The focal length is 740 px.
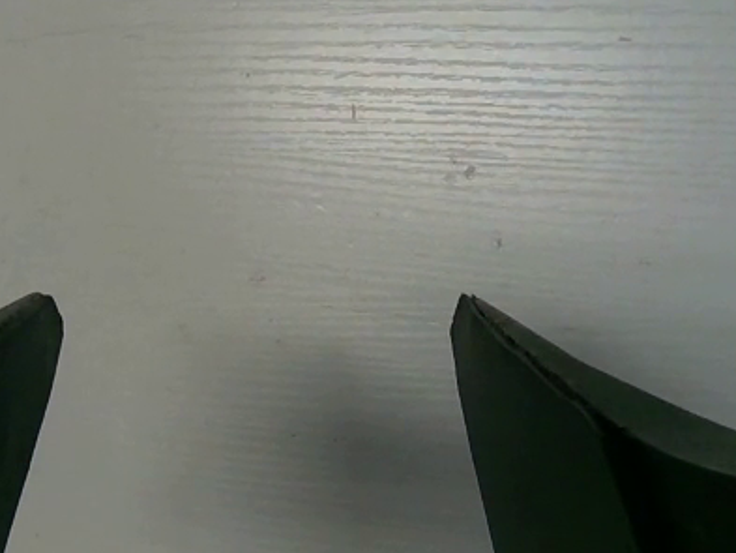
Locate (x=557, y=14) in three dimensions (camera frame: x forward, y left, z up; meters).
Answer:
(0.217, -0.055, 0.077)

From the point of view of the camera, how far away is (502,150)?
22.3cm

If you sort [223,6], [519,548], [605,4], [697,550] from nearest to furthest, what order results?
[697,550] < [519,548] < [605,4] < [223,6]

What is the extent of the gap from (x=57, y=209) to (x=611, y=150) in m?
0.185

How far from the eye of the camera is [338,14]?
0.229 m

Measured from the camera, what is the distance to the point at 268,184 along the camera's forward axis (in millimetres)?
237

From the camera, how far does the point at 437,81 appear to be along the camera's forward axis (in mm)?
225

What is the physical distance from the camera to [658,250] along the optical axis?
0.713 ft

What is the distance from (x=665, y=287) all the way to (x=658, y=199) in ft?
0.082

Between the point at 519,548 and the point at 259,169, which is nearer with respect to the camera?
the point at 519,548

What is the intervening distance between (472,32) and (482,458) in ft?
0.449

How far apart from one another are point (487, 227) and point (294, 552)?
123mm

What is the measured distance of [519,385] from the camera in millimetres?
114

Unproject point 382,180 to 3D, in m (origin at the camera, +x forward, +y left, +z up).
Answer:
(0.230, -0.004, 0.030)

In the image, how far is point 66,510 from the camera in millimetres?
262

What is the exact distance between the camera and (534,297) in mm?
225

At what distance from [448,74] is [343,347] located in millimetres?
91

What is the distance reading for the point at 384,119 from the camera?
0.229m

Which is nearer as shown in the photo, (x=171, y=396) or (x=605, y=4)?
(x=605, y=4)

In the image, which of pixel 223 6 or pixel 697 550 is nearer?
pixel 697 550

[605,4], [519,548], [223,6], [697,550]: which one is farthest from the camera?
[223,6]

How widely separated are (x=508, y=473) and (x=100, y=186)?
0.605 feet

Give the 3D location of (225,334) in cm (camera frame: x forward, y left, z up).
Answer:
(24.4, 4.8, -1.9)
